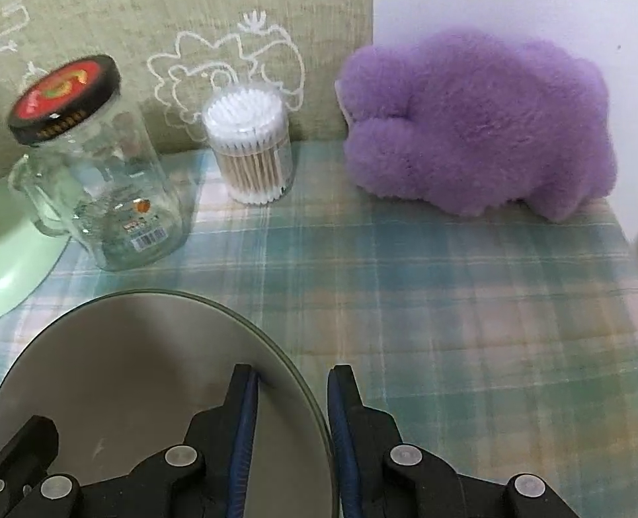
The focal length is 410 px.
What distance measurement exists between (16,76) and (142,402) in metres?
0.317

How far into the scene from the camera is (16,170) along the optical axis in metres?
0.207

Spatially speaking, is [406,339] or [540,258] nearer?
[406,339]

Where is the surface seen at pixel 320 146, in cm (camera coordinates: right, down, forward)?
(0.2, -9.5, 33.6)

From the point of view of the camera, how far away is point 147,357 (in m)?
0.139

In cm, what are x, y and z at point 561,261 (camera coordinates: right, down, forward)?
(17.9, 0.0, 26.3)

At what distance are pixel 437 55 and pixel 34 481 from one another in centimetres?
30.8

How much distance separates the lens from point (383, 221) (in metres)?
0.288

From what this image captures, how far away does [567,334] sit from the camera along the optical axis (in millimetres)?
231

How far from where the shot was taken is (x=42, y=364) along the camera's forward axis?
0.396 ft

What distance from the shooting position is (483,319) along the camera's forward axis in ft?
0.792

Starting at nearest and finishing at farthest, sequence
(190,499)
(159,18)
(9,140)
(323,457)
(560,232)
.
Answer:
(190,499) < (323,457) < (159,18) < (560,232) < (9,140)

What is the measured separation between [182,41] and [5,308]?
0.255 metres

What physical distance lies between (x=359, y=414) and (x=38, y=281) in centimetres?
29.4

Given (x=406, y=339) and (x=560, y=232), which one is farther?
(x=560, y=232)

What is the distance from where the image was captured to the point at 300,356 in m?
0.235

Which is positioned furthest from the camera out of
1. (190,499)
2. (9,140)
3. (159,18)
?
(9,140)

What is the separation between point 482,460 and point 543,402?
5.3 centimetres

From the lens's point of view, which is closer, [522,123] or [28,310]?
[522,123]

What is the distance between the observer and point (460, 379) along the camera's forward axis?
221mm

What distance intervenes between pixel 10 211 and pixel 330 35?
315 millimetres

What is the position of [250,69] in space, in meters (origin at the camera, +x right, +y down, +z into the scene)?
(-0.052, -0.149, 0.293)

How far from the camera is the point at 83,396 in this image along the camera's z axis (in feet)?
0.438
